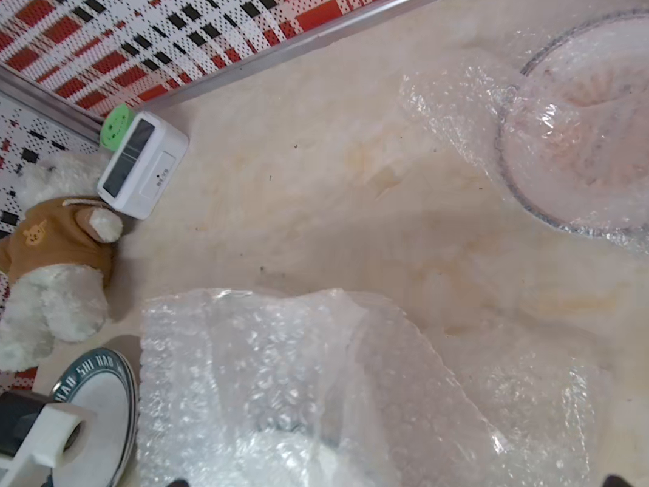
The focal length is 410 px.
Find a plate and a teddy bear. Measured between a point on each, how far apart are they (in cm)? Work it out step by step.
Plate: at (97, 382), depth ≈ 53.9 cm
Teddy bear: at (53, 258), depth ≈ 55.8 cm
Gap across the image ≈ 17.0 cm
Depth gap = 55.8 - 53.9 = 1.9 cm
Distance = √(gap across the image² + depth gap²) = √(17.0² + 1.9²) = 17.1 cm
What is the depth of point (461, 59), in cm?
41.5
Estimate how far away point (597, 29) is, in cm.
35.8
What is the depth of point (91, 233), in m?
0.578
